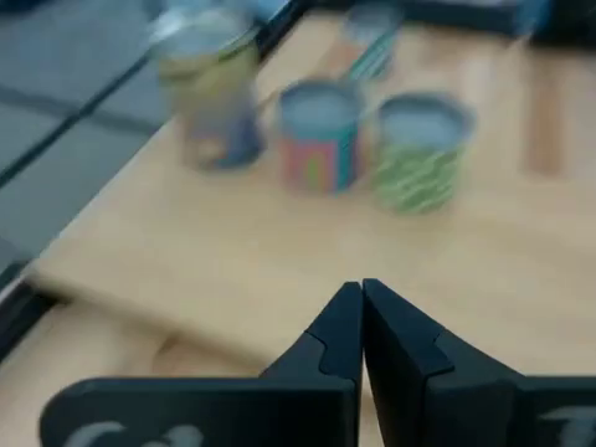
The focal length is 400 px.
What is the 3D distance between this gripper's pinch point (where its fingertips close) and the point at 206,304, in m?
0.158

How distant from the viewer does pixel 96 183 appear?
1577 mm

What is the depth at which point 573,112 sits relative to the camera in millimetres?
415

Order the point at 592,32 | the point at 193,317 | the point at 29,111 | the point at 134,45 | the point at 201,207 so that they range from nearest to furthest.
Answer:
the point at 193,317, the point at 201,207, the point at 592,32, the point at 29,111, the point at 134,45

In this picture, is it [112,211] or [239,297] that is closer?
[239,297]

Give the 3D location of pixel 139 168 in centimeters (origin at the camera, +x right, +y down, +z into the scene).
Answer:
(-12.6, -4.4, 32.8)

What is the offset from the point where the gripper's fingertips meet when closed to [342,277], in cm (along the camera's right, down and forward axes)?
(1.1, 1.4, 14.3)

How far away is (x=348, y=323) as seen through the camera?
0.077 m

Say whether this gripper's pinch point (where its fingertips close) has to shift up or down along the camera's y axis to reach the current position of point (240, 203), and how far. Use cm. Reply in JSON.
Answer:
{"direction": "up", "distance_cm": 3.5}

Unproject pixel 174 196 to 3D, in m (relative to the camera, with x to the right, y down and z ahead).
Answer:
(-0.092, -0.020, 0.307)

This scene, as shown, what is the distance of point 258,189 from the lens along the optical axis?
0.306 metres

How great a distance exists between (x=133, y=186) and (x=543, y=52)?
51.2cm

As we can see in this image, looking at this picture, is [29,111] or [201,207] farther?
[29,111]

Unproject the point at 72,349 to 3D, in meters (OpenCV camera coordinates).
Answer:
(-0.155, 0.087, 0.284)

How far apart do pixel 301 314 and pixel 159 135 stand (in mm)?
211

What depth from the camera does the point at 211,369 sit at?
26.8 centimetres

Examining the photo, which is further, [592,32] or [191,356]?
[592,32]

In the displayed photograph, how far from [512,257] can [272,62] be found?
385mm

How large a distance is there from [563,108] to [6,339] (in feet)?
1.791

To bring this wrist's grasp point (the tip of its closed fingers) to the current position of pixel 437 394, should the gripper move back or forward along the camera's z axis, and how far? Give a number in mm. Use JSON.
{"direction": "back", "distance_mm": 55}

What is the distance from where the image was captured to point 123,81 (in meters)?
2.056

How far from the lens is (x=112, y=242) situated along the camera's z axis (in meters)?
0.283

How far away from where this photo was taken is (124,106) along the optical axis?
1.909 m

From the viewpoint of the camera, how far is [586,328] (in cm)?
21.8

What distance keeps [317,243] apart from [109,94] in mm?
2046

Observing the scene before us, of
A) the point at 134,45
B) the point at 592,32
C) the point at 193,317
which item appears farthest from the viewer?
the point at 134,45

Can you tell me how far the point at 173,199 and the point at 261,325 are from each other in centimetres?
12.7
